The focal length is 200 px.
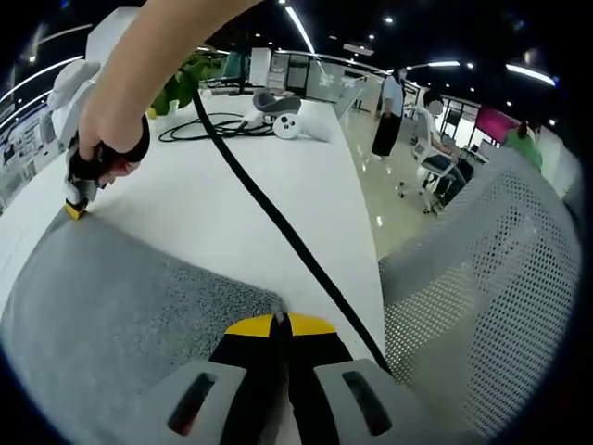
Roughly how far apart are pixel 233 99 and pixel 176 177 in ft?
3.40

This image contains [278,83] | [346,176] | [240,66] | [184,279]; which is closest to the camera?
[184,279]

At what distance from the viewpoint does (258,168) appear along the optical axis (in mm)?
287

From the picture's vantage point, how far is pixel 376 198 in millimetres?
1942

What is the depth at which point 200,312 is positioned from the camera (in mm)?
115

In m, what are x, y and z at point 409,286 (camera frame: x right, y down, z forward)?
(0.104, 0.053, 0.141)

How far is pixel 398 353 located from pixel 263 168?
0.29 metres

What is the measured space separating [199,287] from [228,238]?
0.06 metres

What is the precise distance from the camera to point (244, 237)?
0.18 meters

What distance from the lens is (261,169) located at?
11.21 inches

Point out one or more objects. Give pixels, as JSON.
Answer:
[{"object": "black cable", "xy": [278, 222]}, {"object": "grey towel", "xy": [111, 297]}]

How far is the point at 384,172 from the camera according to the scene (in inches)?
99.27

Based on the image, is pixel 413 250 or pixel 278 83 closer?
pixel 413 250

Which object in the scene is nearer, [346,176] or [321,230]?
[321,230]

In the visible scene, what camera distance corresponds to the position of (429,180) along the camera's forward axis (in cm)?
197.5

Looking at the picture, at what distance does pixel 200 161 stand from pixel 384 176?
2.66 meters

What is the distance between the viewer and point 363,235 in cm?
20.2

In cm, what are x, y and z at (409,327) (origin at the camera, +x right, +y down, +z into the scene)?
(9.6, 8.2, 11.9)
